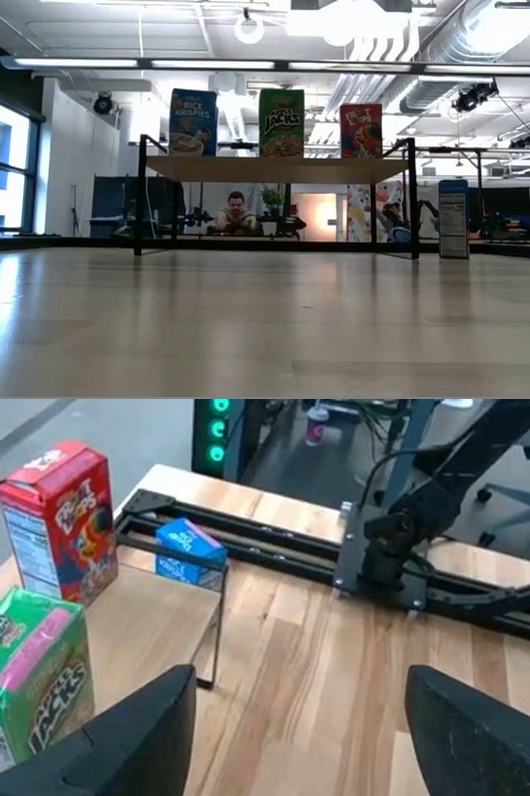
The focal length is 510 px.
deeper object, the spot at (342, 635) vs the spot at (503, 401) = the spot at (342, 635)
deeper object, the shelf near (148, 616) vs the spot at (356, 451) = the spot at (356, 451)
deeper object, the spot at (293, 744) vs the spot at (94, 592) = the spot at (293, 744)
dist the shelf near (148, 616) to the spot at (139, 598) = 2.3 centimeters
